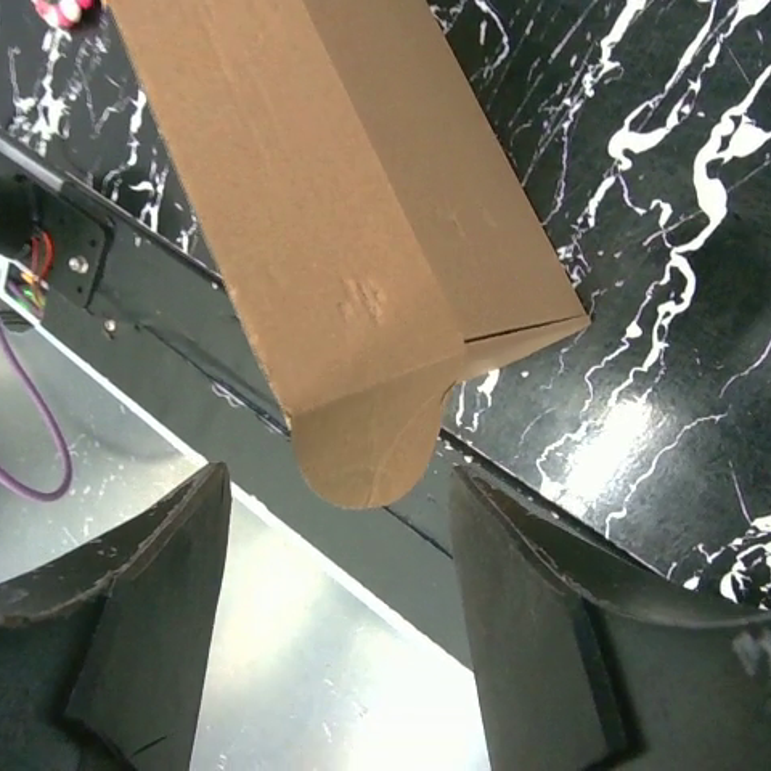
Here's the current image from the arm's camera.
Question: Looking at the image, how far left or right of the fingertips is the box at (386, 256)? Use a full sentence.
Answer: Laterally, the box at (386, 256) lies away from the gripper tips by 0.6 inches to the right.

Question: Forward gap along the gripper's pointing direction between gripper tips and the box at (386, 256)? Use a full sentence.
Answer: In the gripper's forward direction, the gap from the tips to the box at (386, 256) measures 2.9 inches.

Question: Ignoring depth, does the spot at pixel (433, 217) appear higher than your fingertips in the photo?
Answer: Yes.

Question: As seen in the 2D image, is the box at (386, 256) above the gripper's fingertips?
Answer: Yes.

